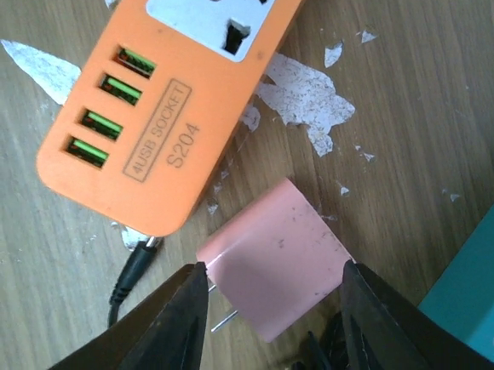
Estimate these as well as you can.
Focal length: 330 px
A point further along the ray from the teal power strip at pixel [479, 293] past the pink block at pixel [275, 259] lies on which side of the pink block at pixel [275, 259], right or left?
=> left
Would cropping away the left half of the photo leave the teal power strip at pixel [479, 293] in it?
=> yes
